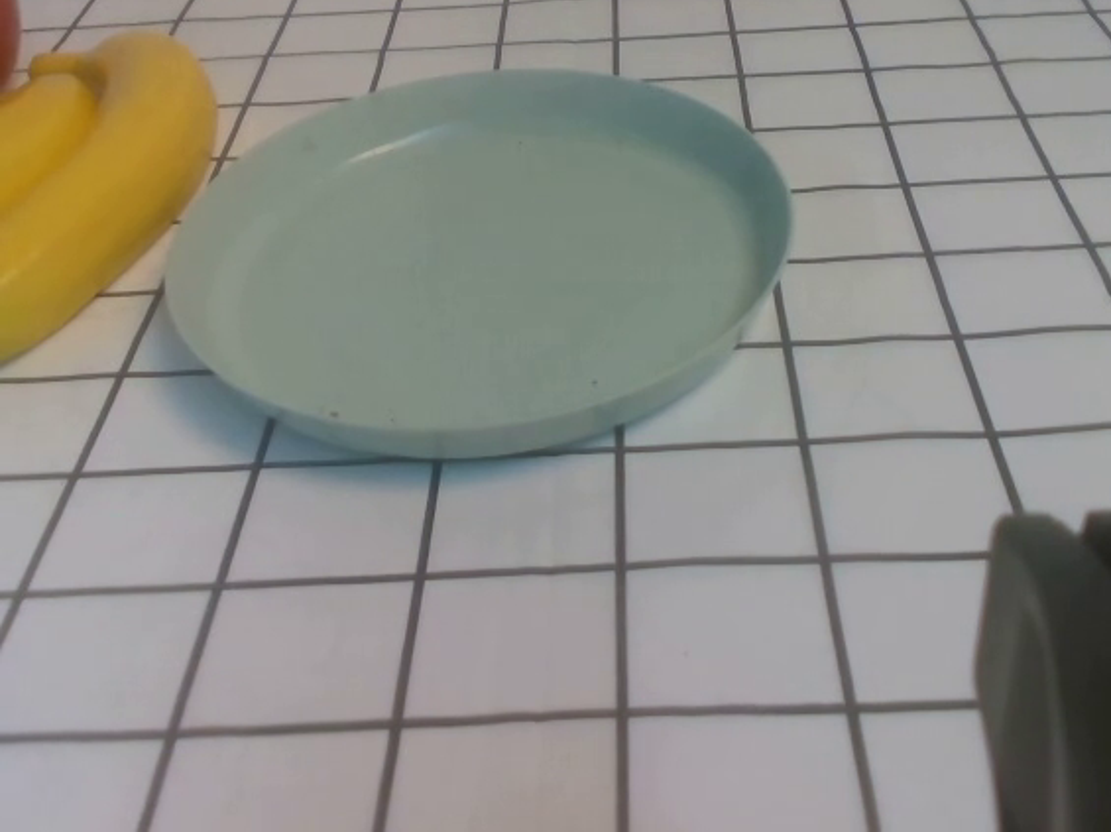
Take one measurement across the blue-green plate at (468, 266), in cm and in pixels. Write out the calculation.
True span ≈ 19.3 cm
Edge pixels: (167, 287), (787, 243)
Span in pixels = √((787 − 167)² + (287 − 243)²) = 622 px
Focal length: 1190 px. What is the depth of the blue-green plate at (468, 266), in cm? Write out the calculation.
Depth = focal length × true span / span in pixels = 1190 × 19.3 / 622 = 36.9 cm
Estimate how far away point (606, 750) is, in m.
0.259
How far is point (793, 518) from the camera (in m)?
0.308
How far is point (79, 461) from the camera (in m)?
0.339
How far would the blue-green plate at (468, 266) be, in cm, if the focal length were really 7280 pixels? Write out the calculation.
Depth = focal length × true span / span in pixels = 7280 × 19.3 / 622 = 225.9 cm
